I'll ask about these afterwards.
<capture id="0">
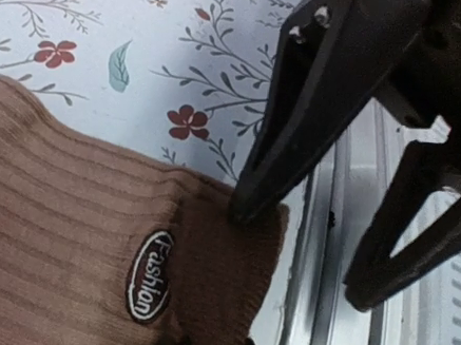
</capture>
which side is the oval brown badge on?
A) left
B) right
A) left
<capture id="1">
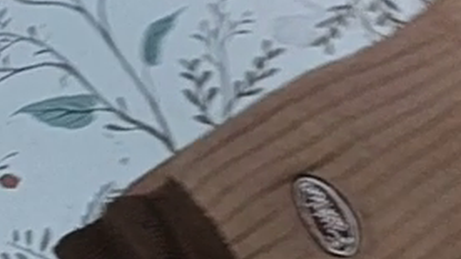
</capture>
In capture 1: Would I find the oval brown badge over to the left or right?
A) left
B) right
B) right
